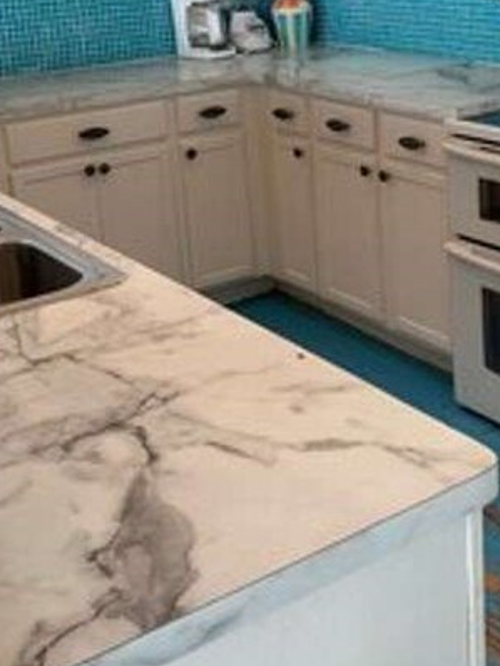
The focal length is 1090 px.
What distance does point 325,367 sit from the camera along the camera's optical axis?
1436 mm

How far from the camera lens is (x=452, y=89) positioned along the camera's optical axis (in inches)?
131

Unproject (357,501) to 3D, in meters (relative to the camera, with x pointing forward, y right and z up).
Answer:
(1.11, 0.11, -0.16)

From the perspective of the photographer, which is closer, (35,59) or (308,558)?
(308,558)

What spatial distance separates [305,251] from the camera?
3.96 metres

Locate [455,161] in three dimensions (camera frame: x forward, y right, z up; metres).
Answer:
(2.98, 0.57, 0.48)

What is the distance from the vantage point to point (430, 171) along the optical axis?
3.23m

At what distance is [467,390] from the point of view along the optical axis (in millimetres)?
3230

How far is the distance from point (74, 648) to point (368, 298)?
2.84 meters

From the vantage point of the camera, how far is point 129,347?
5.03 ft

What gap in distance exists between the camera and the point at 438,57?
3.87m

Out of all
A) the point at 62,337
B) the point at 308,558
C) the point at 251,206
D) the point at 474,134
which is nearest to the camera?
the point at 308,558

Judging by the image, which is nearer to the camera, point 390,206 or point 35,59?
point 390,206

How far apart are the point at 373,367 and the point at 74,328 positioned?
7.03 feet

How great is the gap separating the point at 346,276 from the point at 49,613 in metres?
2.86

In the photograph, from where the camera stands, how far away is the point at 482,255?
299 cm

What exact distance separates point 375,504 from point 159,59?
349 centimetres

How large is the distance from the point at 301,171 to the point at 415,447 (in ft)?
8.92

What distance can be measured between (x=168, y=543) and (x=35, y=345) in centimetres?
58

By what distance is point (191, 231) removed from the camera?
3.96 metres

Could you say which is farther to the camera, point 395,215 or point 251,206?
point 251,206

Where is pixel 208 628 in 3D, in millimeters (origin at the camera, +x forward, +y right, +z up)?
(976, -34, -248)

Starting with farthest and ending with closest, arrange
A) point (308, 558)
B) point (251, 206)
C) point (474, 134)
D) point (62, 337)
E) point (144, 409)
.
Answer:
point (251, 206) → point (474, 134) → point (62, 337) → point (144, 409) → point (308, 558)
